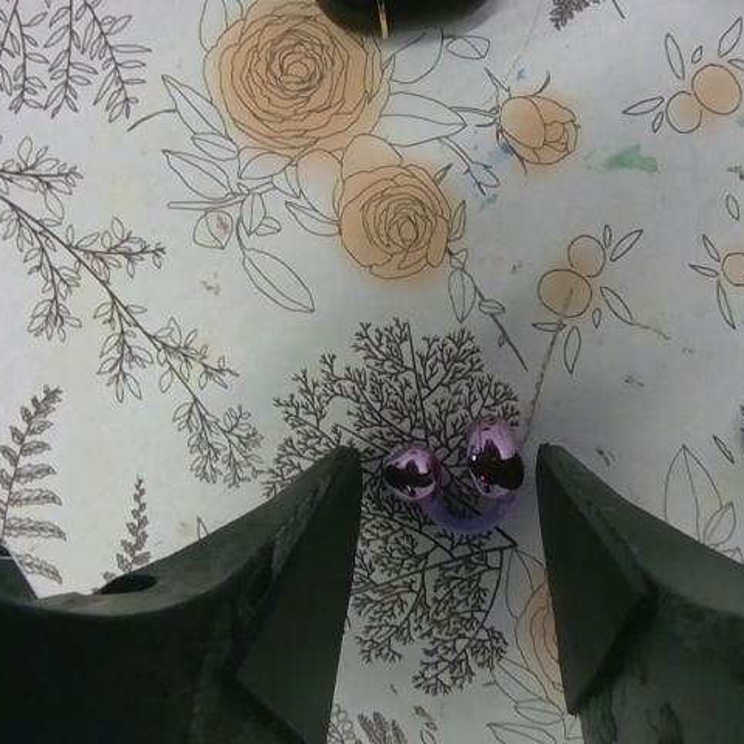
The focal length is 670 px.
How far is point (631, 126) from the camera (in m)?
0.158
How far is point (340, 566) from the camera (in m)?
0.125
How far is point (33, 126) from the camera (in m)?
0.153
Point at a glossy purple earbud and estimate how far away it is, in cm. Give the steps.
Pixel: (492, 440)
Edges: (486, 416), (501, 498)
Span in pixels = sqrt((501 - 486)^2 + (498 - 416)^2) = 83 px
True span ≈ 1.8 cm
Depth = focal length * true span / span in pixels = 670 * 1.8 / 83 = 14.5 cm
